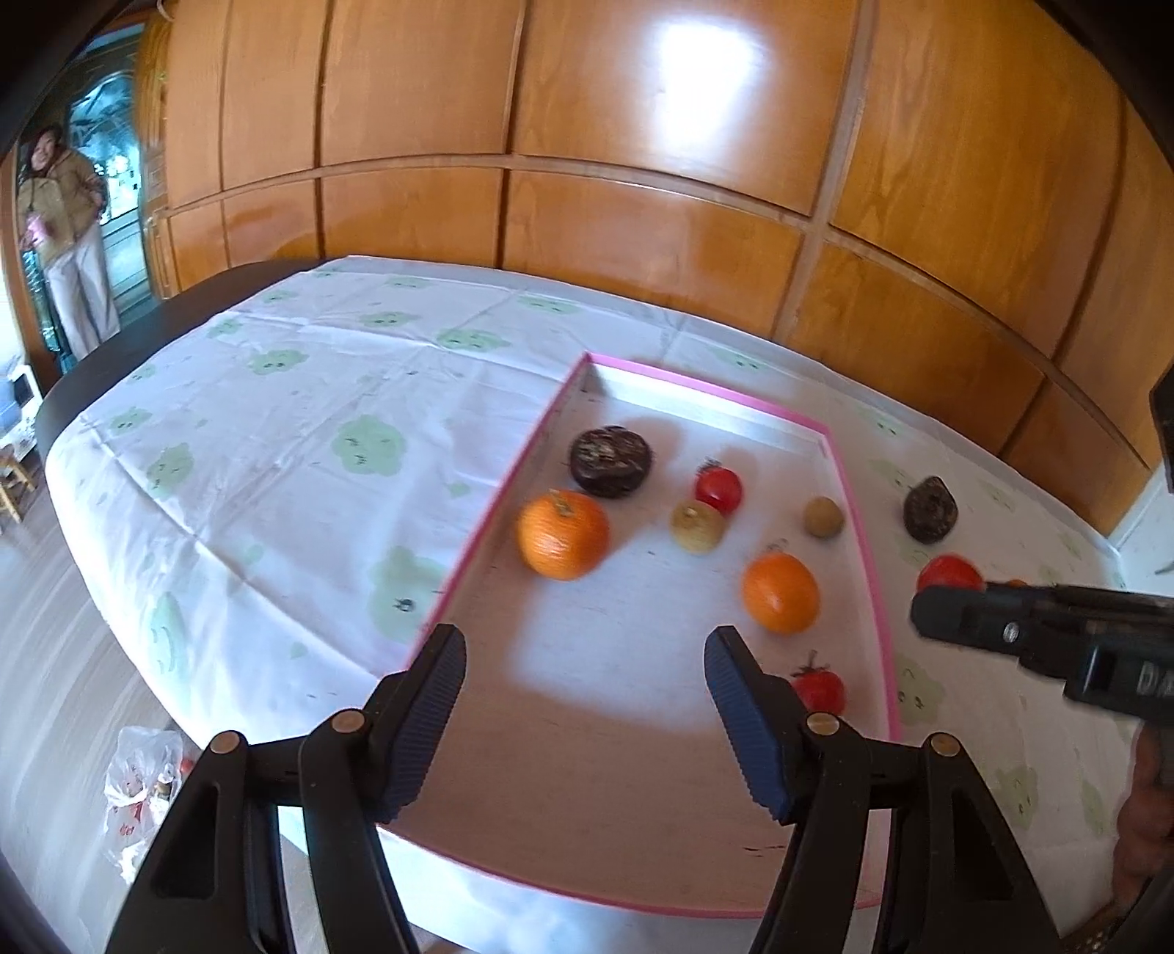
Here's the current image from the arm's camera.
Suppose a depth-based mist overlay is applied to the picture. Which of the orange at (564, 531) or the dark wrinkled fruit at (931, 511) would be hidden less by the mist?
the orange
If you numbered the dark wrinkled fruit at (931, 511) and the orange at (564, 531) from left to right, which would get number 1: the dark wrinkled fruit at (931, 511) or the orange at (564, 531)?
the orange
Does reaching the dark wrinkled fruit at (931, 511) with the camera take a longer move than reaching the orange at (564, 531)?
yes
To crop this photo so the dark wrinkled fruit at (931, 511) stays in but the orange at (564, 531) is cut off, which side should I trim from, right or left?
left
